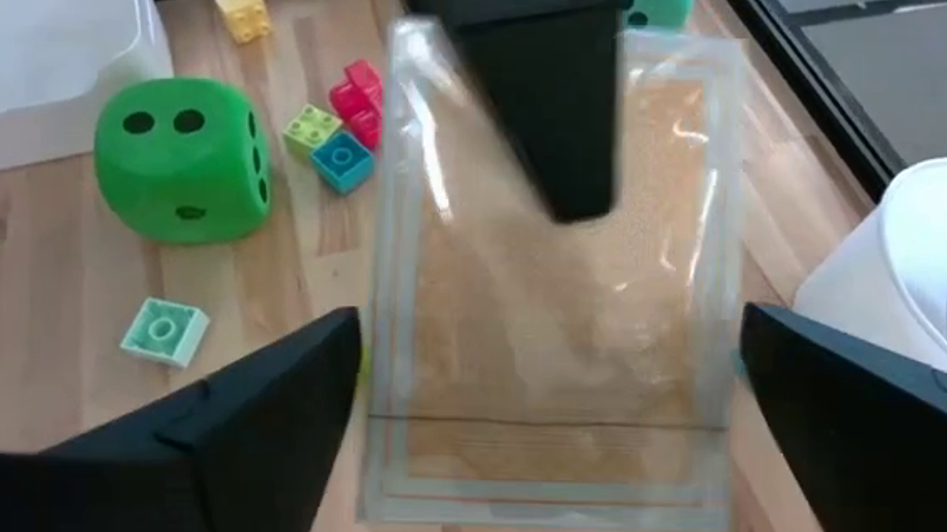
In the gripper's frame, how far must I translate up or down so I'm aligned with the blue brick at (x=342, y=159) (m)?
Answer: Go 0.026 meters down.
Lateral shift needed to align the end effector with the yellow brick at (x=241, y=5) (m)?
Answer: It's 0.230 meters to the left.
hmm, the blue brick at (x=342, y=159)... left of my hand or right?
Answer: My answer: left.
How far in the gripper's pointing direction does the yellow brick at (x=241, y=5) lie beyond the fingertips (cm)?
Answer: 37.7 centimeters ahead.
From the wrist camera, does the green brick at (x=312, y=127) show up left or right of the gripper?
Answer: The answer is left.
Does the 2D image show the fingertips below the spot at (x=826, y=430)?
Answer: No.
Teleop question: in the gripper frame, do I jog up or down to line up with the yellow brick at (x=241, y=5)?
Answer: It's up.
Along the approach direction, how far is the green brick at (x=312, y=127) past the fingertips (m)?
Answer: 0.305 meters or so.
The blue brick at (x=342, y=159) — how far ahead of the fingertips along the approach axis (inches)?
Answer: 11.5 inches from the fingertips.
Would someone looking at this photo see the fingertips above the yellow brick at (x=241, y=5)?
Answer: No.
